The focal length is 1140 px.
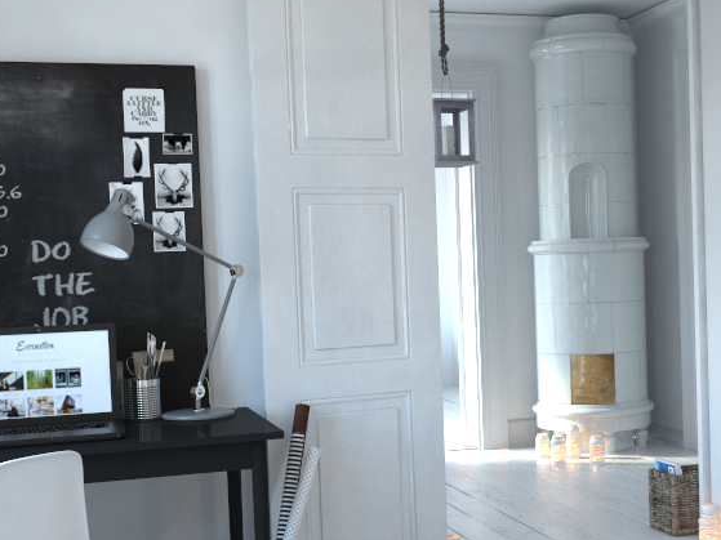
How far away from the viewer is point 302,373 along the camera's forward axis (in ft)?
12.7

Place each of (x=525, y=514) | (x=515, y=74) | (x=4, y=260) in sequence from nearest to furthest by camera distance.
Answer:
1. (x=4, y=260)
2. (x=525, y=514)
3. (x=515, y=74)

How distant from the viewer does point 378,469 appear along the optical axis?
399cm

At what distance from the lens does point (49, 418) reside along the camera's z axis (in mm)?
3449

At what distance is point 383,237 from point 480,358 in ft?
11.5

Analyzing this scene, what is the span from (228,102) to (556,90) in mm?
3593

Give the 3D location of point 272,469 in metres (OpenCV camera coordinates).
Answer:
(-0.29, 0.67, 3.83)

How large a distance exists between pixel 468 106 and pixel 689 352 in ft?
8.03

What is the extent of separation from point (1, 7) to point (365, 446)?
1.88 meters

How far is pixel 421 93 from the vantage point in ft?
13.4

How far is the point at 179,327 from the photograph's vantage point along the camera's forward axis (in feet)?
12.7

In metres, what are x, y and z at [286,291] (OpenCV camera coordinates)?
(-0.25, 0.07, 3.86)

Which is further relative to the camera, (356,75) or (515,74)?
(515,74)

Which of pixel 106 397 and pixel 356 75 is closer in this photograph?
pixel 106 397

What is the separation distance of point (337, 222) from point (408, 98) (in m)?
0.52

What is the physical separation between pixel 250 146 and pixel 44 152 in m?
0.68

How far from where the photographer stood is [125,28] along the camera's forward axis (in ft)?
12.8

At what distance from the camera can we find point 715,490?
468 centimetres

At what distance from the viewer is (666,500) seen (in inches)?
194

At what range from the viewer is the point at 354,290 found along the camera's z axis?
3958mm

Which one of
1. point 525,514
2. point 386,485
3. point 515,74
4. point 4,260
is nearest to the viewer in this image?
point 4,260

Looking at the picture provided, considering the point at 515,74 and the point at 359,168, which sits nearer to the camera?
the point at 359,168

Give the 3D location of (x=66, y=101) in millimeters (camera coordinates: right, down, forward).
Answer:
(-950, -545, 3792)
